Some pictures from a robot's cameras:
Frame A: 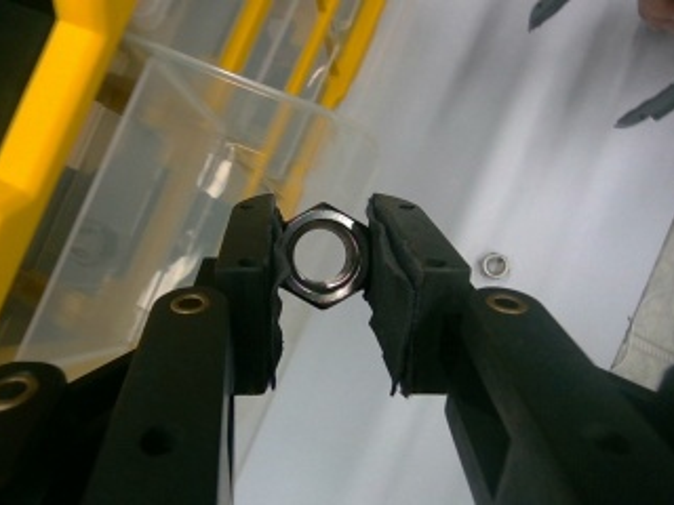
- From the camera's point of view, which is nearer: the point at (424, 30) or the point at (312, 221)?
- The point at (312, 221).
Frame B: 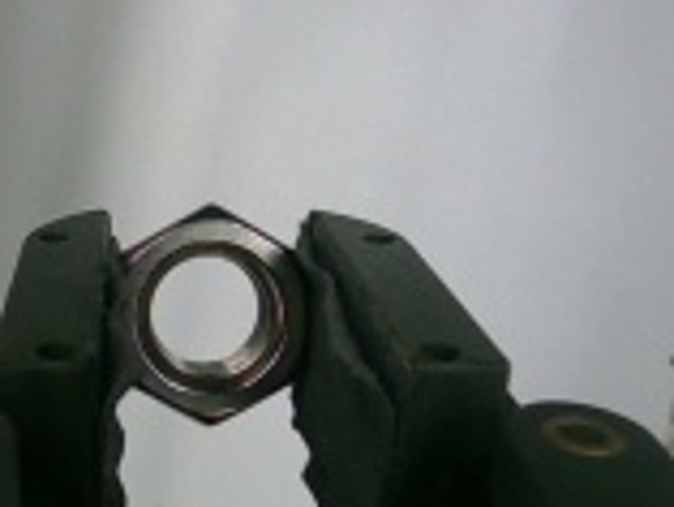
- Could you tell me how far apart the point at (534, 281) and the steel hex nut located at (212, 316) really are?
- 8.1 centimeters.
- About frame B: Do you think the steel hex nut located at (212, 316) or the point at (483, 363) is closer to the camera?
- The point at (483, 363).
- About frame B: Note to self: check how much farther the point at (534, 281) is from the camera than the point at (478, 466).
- 16.4 centimeters.
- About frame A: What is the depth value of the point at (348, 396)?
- 41.3 centimeters.
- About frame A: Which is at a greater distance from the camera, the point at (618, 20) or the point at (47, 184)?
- The point at (618, 20).
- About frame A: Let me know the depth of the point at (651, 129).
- 40.9 centimeters.
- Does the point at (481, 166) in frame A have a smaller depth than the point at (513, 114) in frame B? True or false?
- False.
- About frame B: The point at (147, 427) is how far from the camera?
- 23.3 centimeters.
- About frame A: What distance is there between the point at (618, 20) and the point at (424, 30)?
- 16.2 centimeters.
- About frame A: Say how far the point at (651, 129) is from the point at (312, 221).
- 41.8 centimeters.
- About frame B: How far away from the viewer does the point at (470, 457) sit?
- 8.5 centimeters.
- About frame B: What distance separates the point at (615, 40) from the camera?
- 25.3 centimeters.
